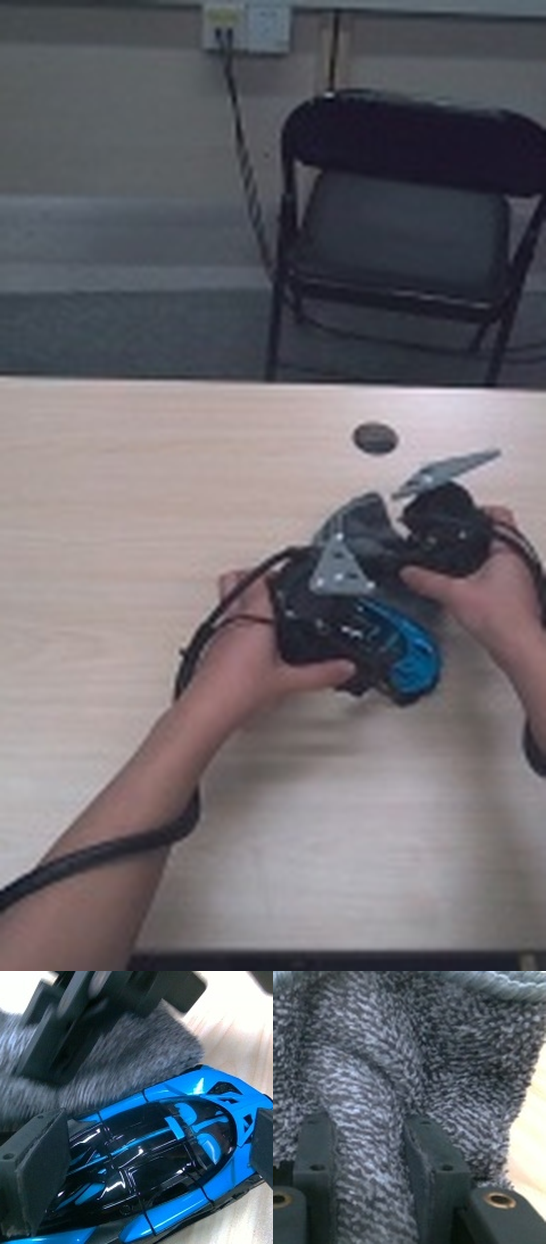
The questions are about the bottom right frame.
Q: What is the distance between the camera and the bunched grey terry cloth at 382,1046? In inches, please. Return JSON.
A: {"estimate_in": 3.3}
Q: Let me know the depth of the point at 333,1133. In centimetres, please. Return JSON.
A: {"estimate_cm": 7.7}
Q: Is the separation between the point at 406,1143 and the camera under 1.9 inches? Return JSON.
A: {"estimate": false}
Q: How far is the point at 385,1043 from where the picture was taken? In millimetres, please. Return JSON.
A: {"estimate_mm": 84}
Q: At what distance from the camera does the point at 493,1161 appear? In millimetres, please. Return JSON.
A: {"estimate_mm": 95}
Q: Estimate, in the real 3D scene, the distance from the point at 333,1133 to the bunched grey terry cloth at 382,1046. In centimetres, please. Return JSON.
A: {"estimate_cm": 2.3}
